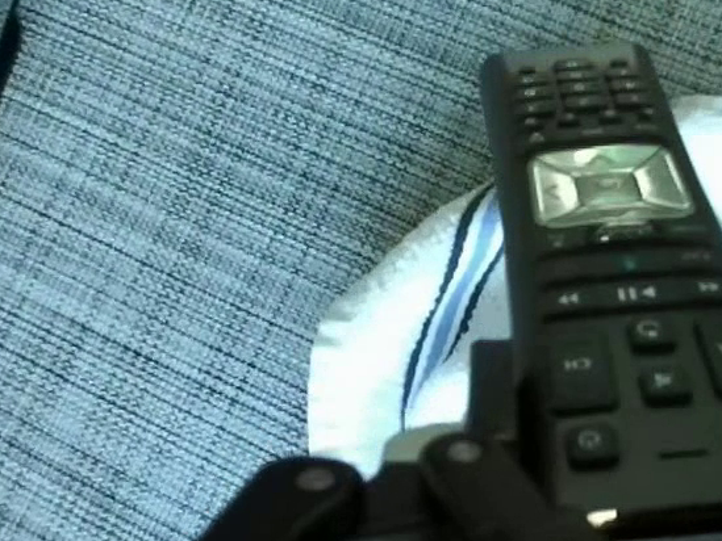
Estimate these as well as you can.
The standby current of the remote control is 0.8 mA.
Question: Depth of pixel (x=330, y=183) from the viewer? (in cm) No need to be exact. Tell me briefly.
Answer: Looks like 34 centimeters.

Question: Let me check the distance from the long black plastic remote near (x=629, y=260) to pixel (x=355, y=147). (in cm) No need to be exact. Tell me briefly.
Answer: Somewhere around 18 centimeters.

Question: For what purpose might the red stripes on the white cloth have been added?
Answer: The stripes are blue and black, not red.

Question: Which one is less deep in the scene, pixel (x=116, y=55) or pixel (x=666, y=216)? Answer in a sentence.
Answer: Pixel (x=666, y=216) is the nearer one.

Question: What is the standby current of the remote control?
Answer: The standby current of the remote control is 0.8 mA.

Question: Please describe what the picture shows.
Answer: The picture shows a black remote control with a silver navigation pad above a white cloth with blue and black stripes, which lies on a grey-blue woven surface, with dark gripper fingers at the bottom edge.

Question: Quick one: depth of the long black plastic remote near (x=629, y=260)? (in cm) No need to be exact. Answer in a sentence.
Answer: It's about 17 centimeters away.

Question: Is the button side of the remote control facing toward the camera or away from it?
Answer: Toward the camera.

